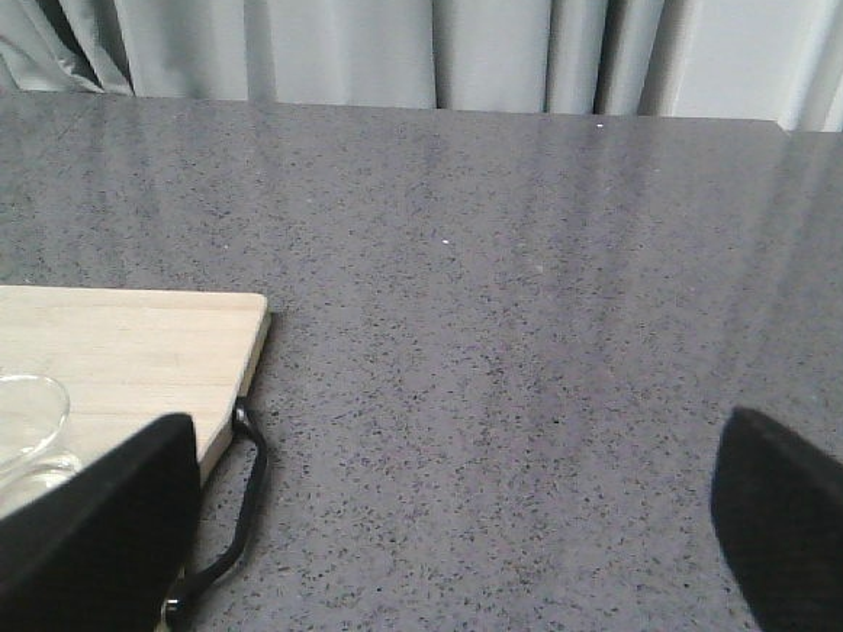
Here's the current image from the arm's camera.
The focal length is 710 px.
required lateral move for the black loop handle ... Left
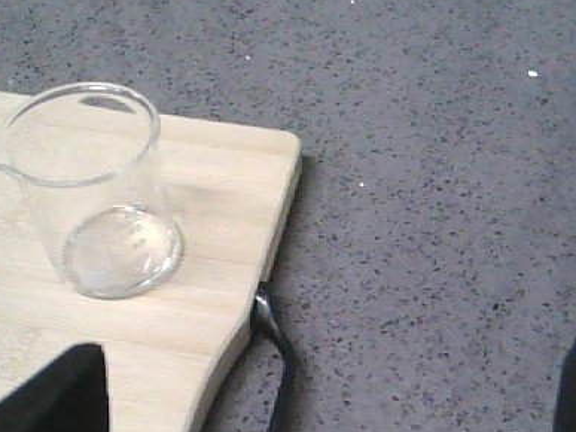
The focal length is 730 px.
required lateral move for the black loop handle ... Left
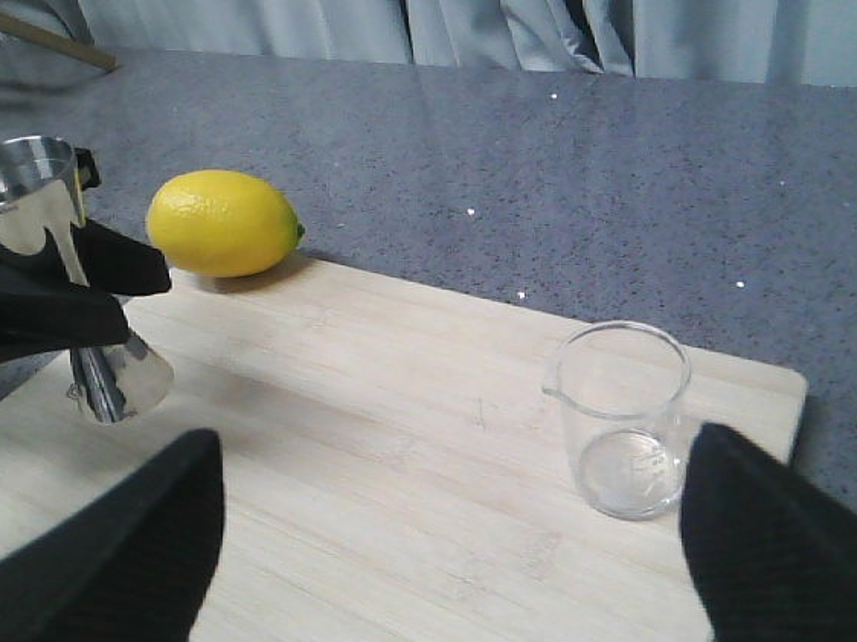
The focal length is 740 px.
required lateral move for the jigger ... Left
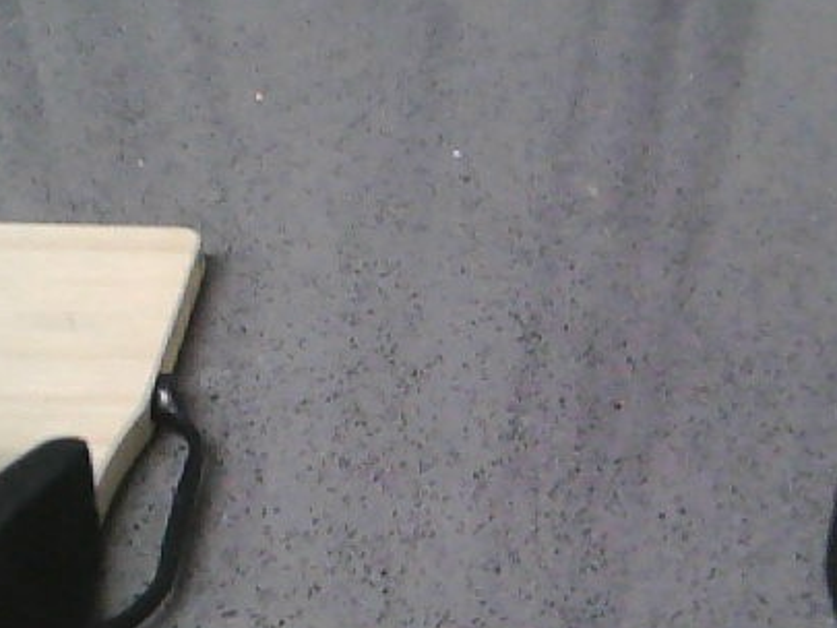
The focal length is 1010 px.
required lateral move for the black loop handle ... Left
